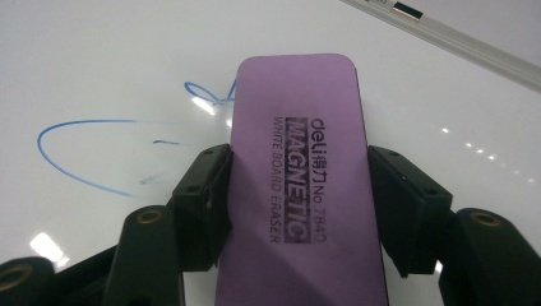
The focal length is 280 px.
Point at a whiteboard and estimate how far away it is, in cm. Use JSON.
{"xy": [110, 64], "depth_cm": 15.3}
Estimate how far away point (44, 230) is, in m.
0.116
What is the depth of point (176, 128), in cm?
13.7
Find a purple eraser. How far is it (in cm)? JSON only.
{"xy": [301, 258], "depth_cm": 7.6}
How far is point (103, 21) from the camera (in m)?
0.167
